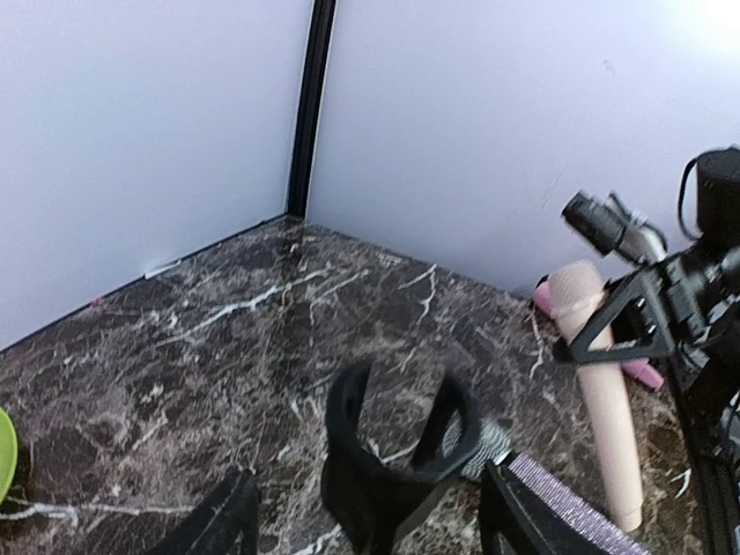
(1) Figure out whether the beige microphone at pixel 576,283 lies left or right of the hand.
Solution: right
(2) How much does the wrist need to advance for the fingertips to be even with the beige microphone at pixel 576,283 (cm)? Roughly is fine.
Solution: ~18 centimeters
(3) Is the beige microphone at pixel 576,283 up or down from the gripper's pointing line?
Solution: down
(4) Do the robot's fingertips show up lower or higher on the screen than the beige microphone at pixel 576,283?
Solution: lower
